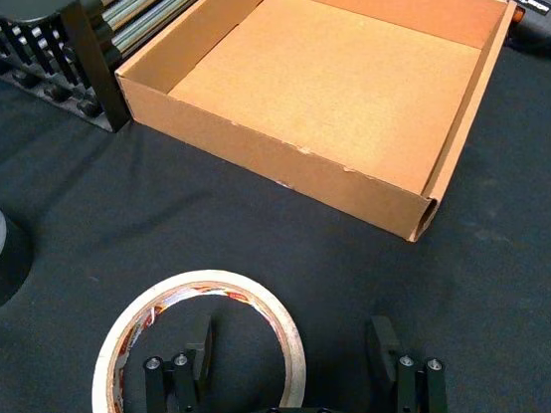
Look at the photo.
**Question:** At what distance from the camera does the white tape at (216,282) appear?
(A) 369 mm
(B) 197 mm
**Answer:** B

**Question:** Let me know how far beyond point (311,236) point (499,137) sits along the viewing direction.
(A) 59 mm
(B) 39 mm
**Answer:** B

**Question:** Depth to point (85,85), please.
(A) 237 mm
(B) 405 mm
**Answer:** A

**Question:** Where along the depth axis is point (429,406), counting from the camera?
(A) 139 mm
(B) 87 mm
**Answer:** A

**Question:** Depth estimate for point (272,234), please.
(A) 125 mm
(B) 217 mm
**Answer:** B

